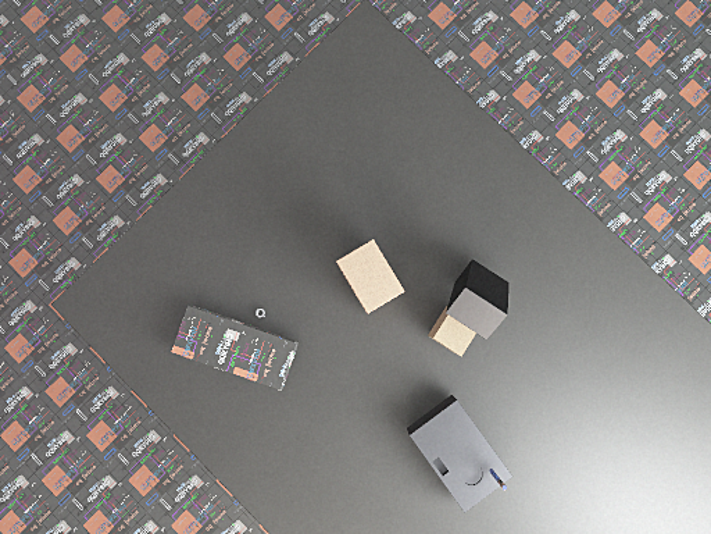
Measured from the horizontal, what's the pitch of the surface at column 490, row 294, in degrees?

58

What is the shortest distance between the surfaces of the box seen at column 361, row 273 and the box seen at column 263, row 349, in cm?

11.3

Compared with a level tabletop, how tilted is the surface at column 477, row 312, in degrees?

31

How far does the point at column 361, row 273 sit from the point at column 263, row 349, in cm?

20.0

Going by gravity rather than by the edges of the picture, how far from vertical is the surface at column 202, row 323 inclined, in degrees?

90

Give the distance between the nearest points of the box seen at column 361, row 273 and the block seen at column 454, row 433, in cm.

17.5

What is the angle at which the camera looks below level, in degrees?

86

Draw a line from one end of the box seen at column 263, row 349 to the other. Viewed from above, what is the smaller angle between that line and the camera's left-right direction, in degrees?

19

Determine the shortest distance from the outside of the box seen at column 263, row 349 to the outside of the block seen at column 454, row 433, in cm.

20.0

